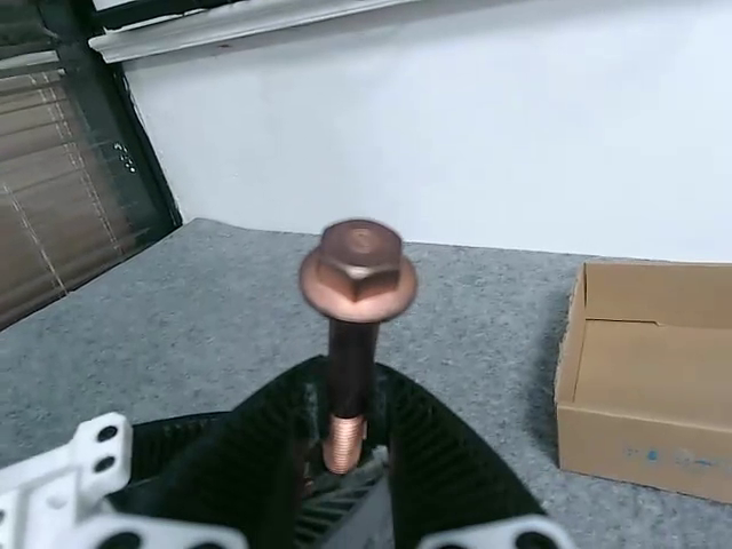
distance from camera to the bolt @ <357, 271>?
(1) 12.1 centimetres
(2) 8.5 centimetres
(2) 8.5 centimetres
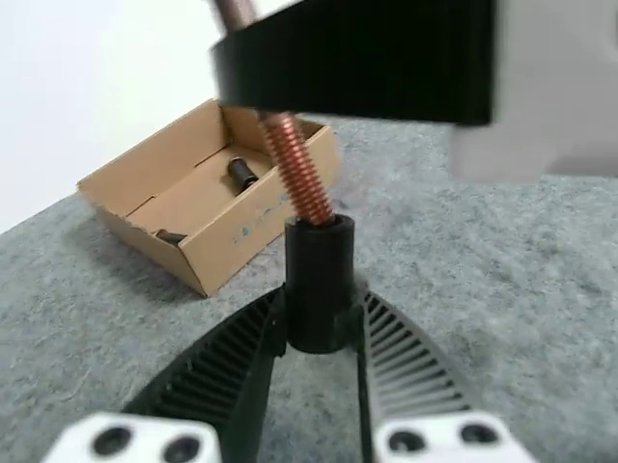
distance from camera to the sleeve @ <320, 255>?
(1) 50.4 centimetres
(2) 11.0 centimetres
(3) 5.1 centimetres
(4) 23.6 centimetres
(2) 11.0 centimetres
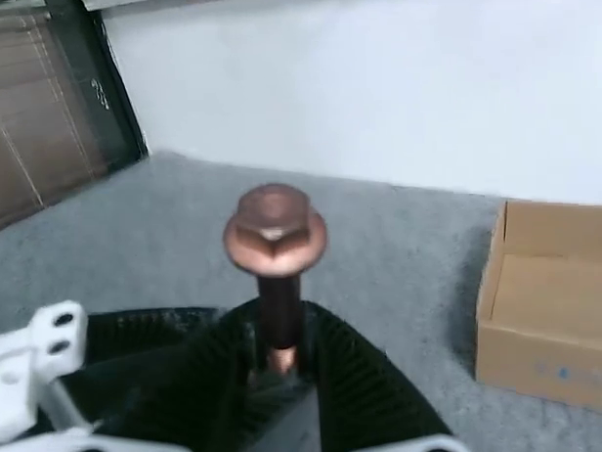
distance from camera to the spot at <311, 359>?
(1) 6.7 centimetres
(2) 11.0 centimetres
(2) 11.0 centimetres
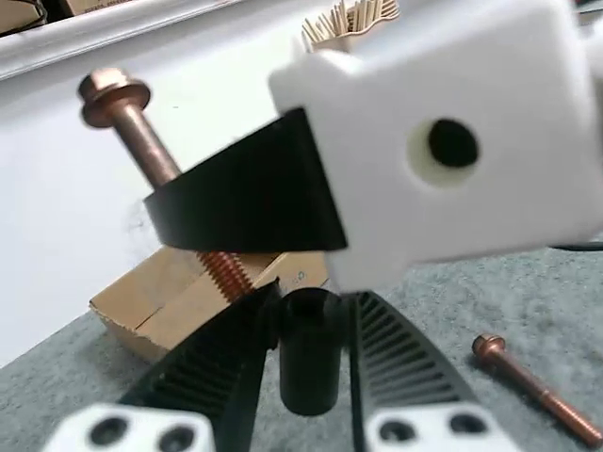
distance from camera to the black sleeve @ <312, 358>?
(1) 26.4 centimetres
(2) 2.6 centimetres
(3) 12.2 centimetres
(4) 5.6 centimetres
(3) 12.2 centimetres
